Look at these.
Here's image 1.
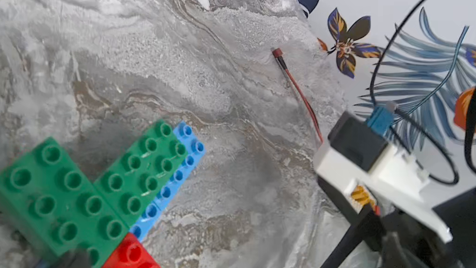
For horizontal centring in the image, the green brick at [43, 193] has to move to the right.
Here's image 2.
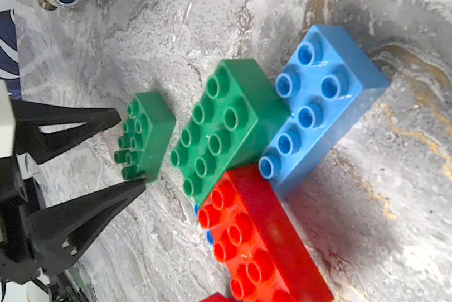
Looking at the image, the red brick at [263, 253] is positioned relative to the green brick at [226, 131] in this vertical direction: down.
